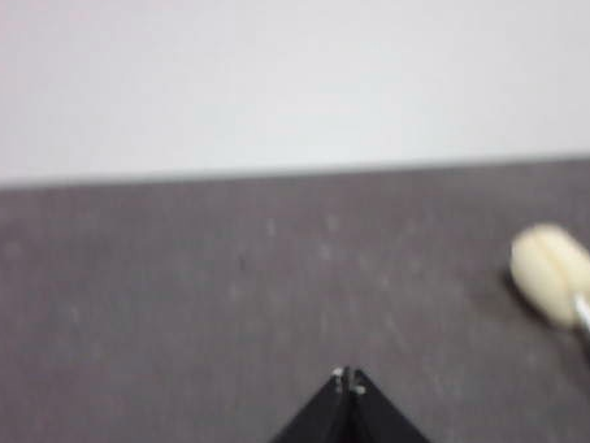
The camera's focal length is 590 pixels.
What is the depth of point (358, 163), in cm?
77.2
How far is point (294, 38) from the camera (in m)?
0.691
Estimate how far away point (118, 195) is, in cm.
67.8
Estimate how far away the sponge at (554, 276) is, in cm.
43.7
